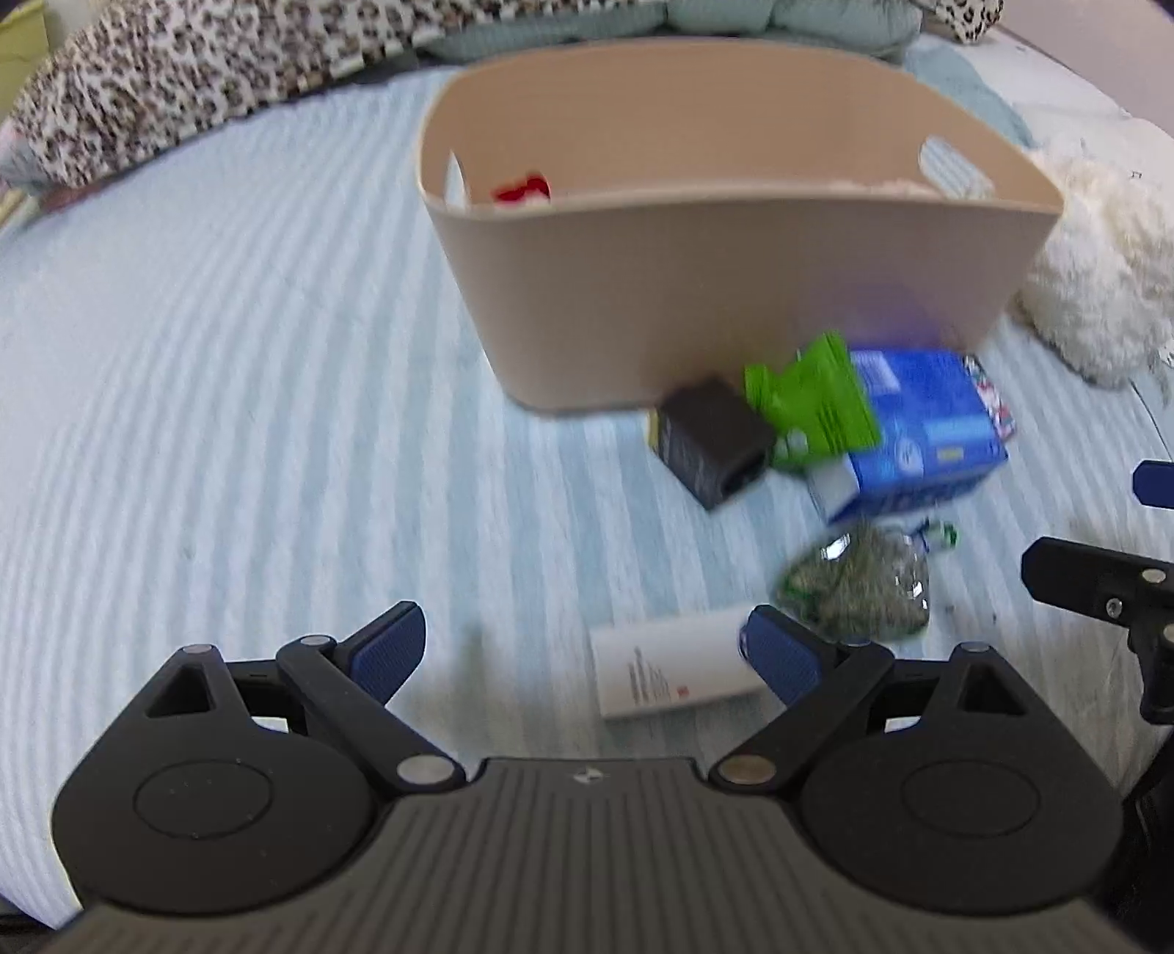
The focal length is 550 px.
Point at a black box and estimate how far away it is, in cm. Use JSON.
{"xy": [709, 441], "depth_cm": 20.4}
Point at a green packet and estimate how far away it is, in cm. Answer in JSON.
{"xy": [815, 404], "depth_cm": 19.3}
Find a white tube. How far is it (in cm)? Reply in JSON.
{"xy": [668, 672], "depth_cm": 19.0}
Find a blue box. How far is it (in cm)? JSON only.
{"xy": [918, 441], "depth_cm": 19.4}
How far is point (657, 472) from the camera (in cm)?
23.1
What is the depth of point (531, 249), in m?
0.162
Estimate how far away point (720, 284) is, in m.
0.181
